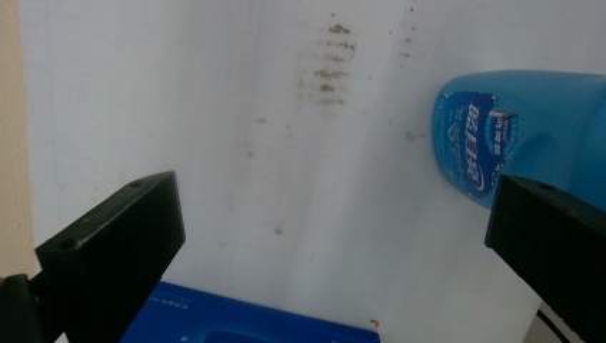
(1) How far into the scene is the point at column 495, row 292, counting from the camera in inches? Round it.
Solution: approx. 11 inches
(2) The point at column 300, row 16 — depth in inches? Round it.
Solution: approx. 9 inches
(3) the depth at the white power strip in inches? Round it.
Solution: white power strip not found
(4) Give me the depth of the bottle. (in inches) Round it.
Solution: approx. 5 inches
